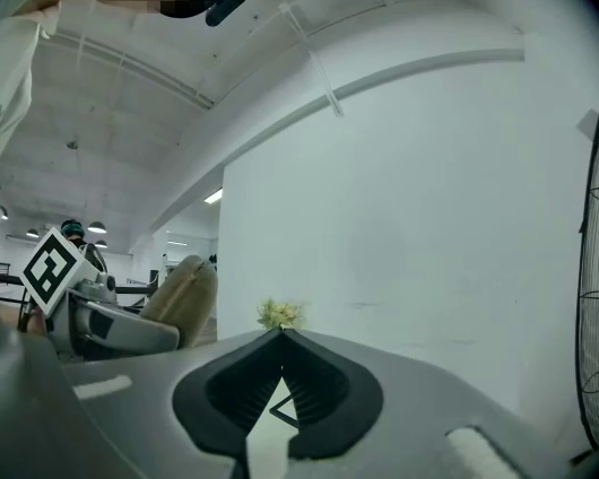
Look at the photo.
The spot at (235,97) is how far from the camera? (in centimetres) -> 146.6
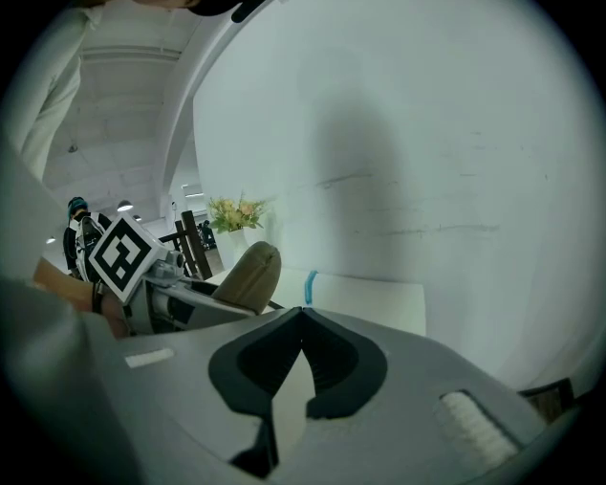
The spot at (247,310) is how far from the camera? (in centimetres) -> 13.6
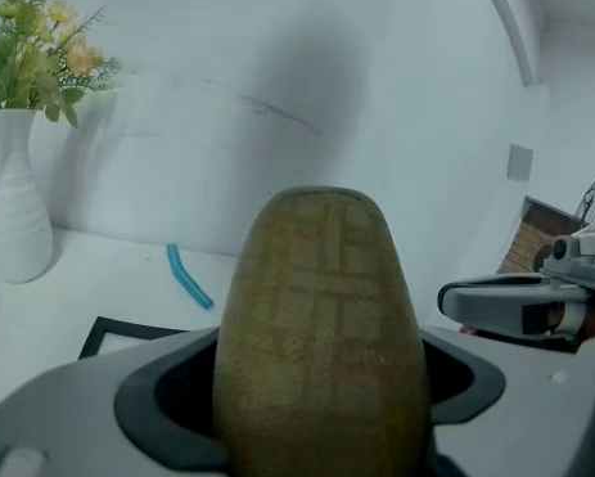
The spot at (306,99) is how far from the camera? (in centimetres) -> 30.0
